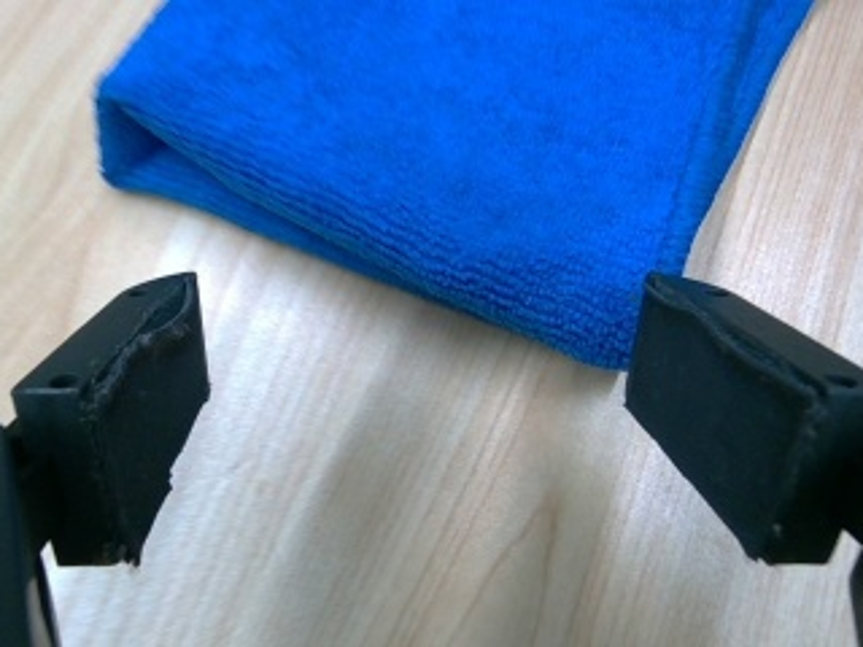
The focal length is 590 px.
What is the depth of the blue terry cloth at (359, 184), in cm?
15.3
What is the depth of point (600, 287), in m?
0.112
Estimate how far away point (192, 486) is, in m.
0.131
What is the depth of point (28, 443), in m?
0.069
